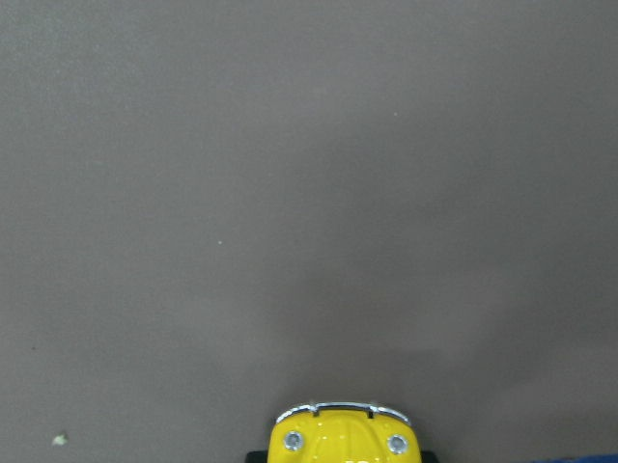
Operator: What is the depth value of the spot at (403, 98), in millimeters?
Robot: 159 millimeters
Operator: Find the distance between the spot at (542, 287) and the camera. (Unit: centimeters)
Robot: 16.0 centimeters
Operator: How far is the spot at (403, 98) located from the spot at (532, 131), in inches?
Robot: 1.9 inches
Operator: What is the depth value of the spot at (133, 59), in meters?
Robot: 0.157 meters
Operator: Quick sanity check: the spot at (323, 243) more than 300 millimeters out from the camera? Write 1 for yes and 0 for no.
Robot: 0
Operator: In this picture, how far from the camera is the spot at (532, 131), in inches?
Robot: 6.3 inches
